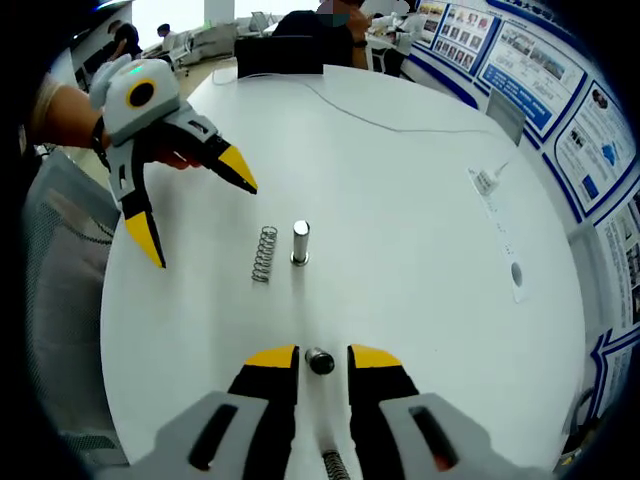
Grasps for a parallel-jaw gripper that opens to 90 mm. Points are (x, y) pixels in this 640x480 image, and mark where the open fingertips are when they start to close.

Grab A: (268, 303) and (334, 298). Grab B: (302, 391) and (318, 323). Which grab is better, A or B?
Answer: B

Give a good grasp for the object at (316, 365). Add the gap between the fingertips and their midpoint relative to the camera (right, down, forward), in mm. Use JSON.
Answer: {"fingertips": [[300, 377], [335, 341]], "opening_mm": 38, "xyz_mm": [-4, 83, 141]}

